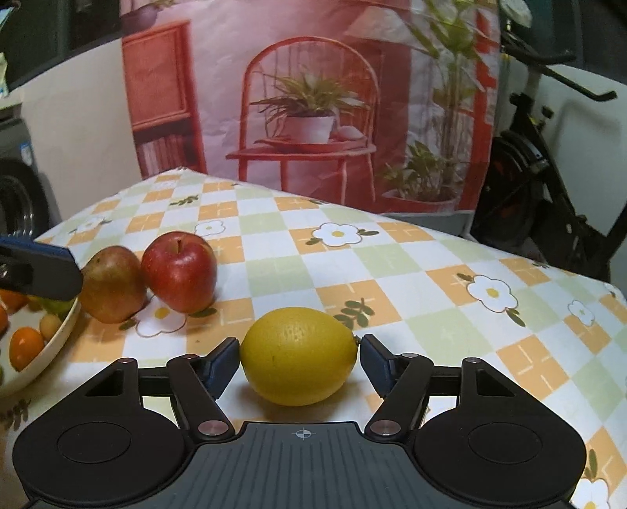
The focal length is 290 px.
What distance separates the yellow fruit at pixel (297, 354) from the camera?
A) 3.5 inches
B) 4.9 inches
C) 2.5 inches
B) 4.9 inches
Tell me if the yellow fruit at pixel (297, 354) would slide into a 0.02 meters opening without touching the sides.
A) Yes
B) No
B) No
